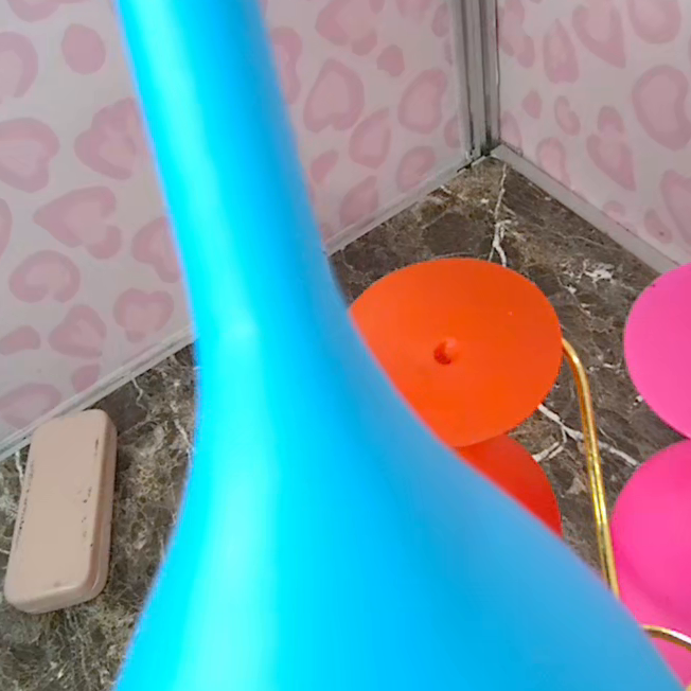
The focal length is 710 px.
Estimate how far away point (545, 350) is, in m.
0.22
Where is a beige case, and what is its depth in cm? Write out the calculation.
Location: (67, 483)
Edges: (49, 610), (86, 411)
Size in the image = √((86 - 49)² + (610 - 411)²) = 202 px
Actual size ≈ 16.5 cm
Depth = focal length · actual size / size in the image = 710 · 16.5 / 202 = 58.0 cm
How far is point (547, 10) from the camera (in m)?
0.69
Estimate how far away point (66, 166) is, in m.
0.62
